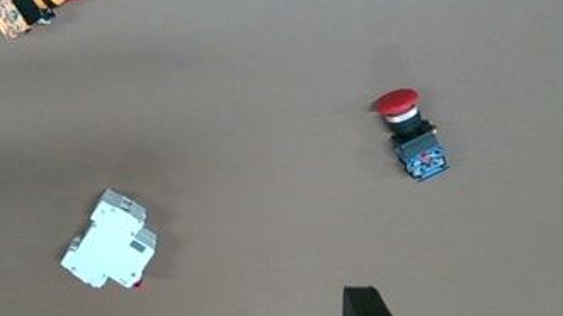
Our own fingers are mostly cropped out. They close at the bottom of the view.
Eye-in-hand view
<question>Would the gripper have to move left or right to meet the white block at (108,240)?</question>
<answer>left</answer>
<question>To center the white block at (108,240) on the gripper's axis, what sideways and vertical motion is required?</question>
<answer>left: 0.06 meters and down: 0.15 meters</answer>
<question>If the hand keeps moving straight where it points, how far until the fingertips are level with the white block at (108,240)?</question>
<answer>0.41 meters</answer>
